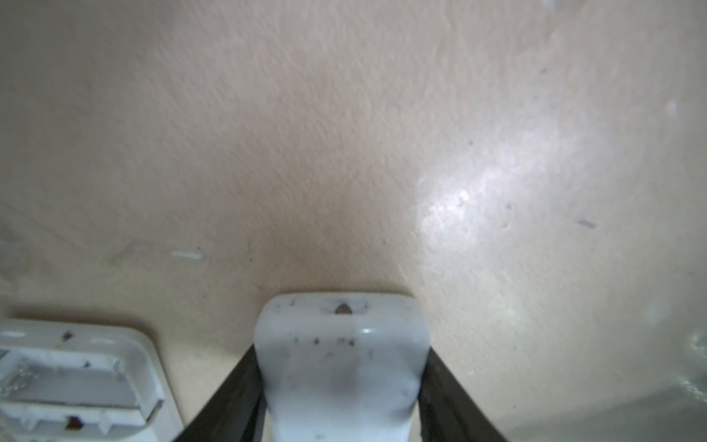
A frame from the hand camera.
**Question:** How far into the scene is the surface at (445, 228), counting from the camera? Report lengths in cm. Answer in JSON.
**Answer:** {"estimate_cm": 6.8}

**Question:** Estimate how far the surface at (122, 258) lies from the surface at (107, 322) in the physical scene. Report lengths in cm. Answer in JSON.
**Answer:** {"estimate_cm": 2.9}

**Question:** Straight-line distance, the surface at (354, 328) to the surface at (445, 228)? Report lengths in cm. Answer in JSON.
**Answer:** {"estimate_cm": 3.6}

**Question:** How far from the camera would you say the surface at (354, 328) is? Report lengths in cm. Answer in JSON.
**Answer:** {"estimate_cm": 6.8}

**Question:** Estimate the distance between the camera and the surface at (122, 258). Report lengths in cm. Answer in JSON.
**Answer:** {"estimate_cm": 7.1}

